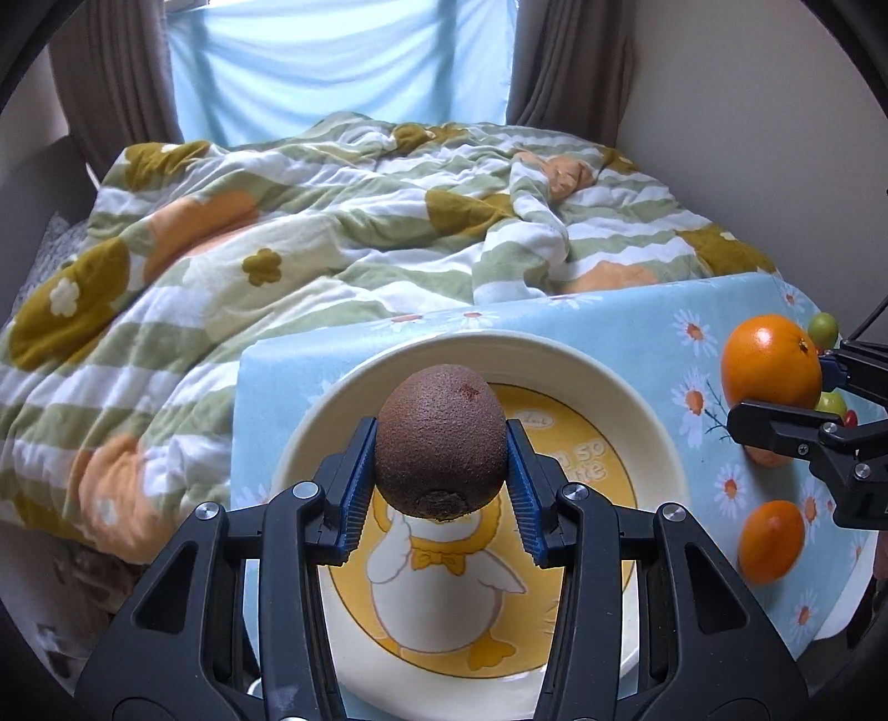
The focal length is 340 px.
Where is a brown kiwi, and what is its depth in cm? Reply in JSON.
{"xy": [442, 464], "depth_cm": 9.4}
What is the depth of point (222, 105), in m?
0.85
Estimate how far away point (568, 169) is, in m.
0.76
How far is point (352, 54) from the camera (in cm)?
88.6
